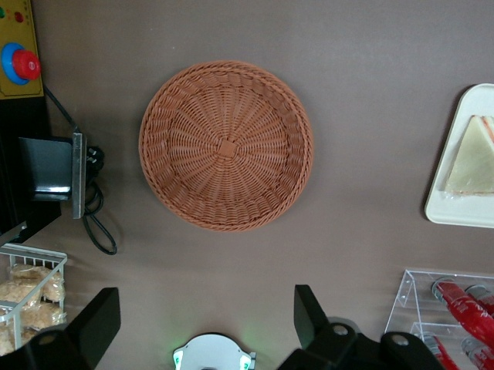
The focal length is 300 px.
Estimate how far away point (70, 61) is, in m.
0.505
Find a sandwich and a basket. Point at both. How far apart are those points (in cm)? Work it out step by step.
Sandwich: at (472, 158), depth ≈ 55.4 cm
Basket: at (226, 146), depth ≈ 54.3 cm
Offset across the image ≈ 45.8 cm
Depth offset = 55.4 - 54.3 = 1.1 cm
Distance = sqrt(offset across the image^2 + depth offset^2) = sqrt(45.8^2 + 1.1^2) = 45.8 cm
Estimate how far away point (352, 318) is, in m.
0.690
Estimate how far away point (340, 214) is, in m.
0.600
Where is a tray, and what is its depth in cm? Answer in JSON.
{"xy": [451, 214], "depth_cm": 59.6}
